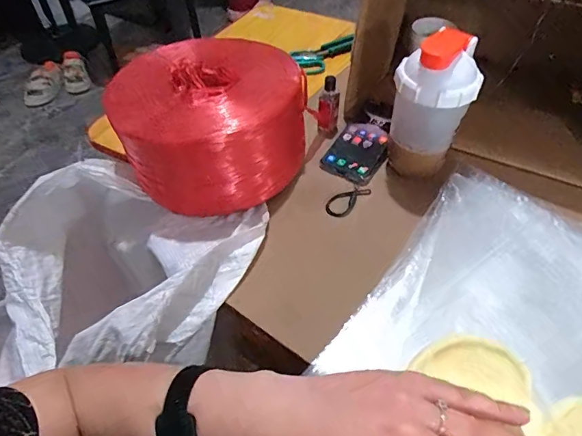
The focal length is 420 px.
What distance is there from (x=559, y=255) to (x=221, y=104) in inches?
17.27

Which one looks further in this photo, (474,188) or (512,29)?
(512,29)

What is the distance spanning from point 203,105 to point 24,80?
5.366 feet

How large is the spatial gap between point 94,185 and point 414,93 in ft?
1.469

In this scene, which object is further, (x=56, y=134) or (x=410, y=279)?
(x=56, y=134)

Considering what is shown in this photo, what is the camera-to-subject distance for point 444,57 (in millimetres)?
491

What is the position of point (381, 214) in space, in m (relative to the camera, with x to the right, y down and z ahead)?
(0.123, -0.005, 0.584)

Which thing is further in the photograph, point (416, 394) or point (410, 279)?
point (410, 279)

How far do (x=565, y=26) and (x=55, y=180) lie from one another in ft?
2.504

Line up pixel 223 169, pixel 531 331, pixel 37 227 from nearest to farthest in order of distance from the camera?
pixel 531 331, pixel 223 169, pixel 37 227

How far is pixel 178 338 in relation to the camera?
1.548ft

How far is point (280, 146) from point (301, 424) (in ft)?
1.146

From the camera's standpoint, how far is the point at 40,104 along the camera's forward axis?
5.904 ft

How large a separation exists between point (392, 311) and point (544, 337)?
15.2 centimetres

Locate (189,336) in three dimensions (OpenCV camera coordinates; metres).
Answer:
(-0.115, 0.134, 0.475)

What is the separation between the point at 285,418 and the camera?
0.276 metres

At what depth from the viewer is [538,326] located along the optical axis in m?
0.450

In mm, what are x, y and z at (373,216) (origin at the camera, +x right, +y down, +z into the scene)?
(113, -2, 584)

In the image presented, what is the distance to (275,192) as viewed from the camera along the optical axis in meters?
0.574

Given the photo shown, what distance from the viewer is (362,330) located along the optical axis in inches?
17.69

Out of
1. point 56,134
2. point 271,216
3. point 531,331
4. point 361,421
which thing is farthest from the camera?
point 56,134

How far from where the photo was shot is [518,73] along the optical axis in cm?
70.5

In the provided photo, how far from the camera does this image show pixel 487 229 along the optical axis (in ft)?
1.714
